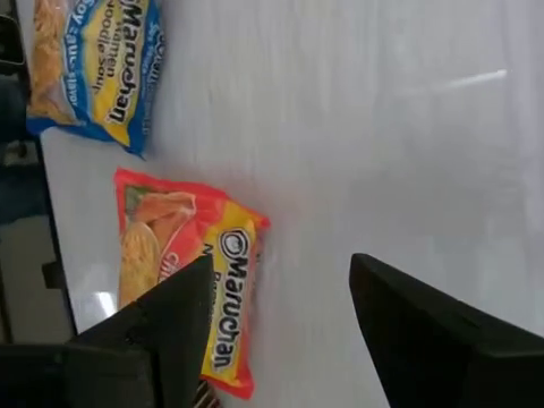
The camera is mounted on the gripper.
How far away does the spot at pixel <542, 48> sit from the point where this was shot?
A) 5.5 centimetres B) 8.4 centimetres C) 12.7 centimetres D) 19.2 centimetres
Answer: D
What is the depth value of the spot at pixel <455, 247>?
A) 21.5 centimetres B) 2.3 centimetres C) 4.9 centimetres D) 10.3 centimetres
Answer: A
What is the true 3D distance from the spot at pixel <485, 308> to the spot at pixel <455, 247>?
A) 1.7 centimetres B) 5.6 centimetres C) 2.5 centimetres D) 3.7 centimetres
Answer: D
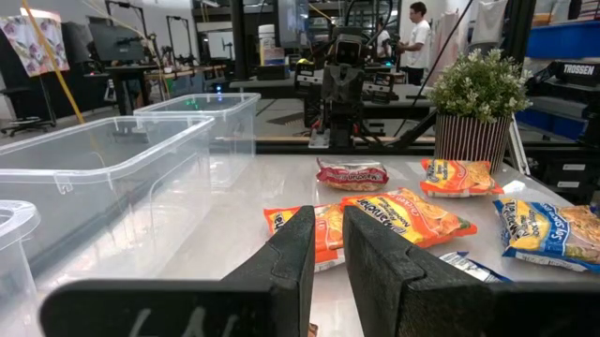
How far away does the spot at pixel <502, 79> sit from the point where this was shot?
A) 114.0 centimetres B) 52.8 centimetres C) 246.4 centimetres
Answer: B
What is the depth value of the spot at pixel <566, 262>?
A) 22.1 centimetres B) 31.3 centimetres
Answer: B
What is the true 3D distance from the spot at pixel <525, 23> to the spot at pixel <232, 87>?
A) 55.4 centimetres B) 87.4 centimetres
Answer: B
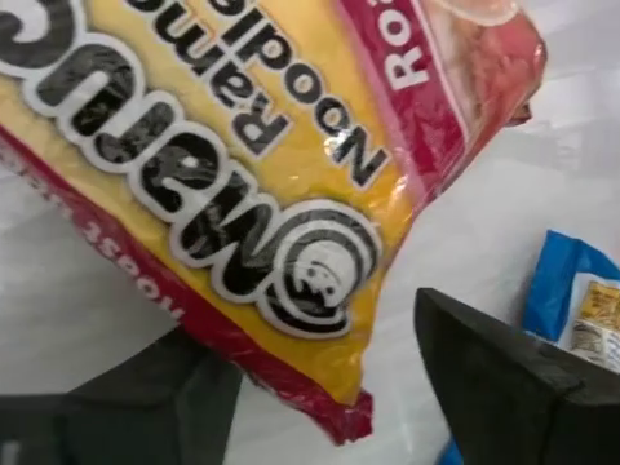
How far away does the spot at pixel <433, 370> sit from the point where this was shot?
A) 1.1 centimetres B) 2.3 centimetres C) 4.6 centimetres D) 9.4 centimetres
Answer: D
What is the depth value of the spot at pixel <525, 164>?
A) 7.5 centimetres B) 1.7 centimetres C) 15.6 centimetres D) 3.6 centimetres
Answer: C
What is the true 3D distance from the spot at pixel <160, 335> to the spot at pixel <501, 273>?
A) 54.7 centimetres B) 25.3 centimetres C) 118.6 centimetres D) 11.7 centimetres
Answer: D
